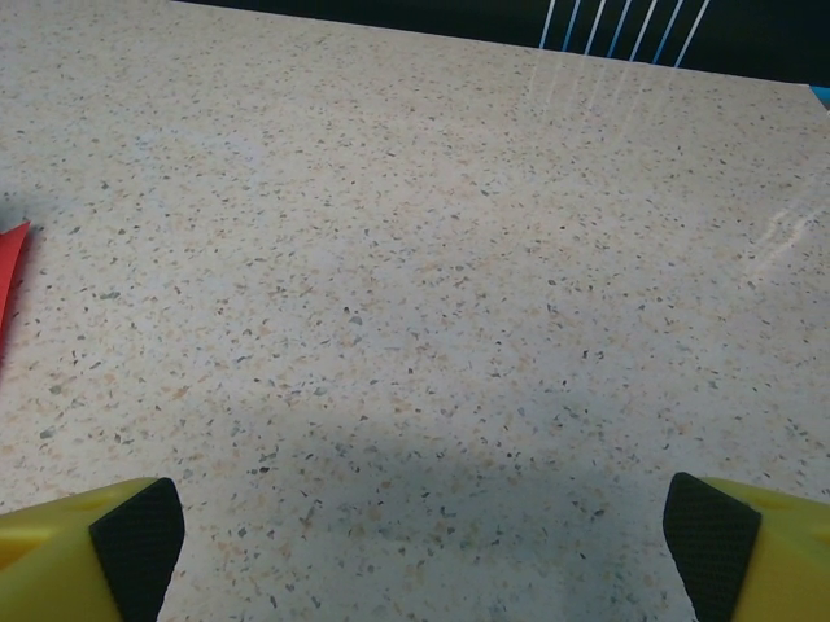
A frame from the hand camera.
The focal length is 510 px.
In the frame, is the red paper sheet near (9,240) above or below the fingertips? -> The red paper sheet near (9,240) appears above the fingertips in the frame.
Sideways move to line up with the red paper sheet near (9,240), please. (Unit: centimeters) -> About 17.6 cm to the left, I think.
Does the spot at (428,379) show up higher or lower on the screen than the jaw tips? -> In the photo, the spot at (428,379) appears higher than the jaw tips.
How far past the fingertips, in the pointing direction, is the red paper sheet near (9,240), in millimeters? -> 138 mm forward.
